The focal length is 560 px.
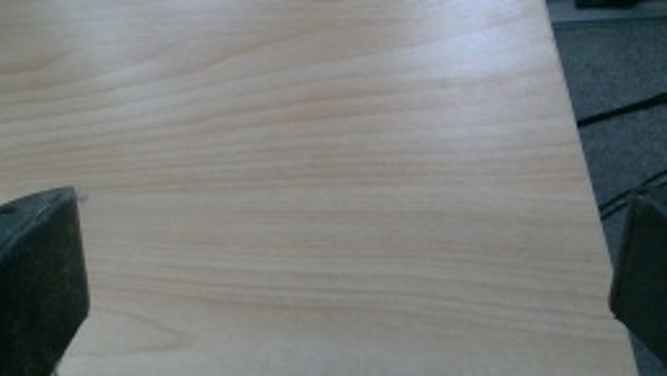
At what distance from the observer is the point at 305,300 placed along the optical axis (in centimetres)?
14.4

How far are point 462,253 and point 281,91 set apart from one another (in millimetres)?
92

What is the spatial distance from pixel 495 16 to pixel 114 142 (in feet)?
0.49

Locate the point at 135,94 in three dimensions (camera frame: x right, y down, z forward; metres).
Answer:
(-0.078, -0.037, 0.215)

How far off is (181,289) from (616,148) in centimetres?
107.6

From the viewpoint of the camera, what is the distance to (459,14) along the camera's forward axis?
0.22 metres

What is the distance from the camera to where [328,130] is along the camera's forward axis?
0.609 feet

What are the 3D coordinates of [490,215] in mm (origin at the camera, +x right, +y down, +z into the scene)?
(42, 7, 153)

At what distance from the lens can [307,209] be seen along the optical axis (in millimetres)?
164

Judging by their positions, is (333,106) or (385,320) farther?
(333,106)

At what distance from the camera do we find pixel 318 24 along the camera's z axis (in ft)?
0.75

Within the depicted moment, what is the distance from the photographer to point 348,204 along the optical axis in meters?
0.16

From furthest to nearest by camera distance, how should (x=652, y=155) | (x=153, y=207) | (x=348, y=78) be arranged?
(x=652, y=155)
(x=348, y=78)
(x=153, y=207)

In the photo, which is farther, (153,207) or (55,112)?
(55,112)

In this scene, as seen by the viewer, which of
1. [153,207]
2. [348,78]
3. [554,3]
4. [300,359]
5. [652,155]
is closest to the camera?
[300,359]

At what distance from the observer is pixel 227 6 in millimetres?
250

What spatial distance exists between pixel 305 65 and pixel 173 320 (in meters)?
0.11

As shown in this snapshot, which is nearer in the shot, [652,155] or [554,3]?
[652,155]

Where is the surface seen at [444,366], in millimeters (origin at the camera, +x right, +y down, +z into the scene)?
(25, 40, 128)

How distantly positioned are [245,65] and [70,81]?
0.08m

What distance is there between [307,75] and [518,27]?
0.08 metres

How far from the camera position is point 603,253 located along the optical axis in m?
0.14

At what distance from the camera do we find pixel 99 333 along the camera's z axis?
14.6 centimetres
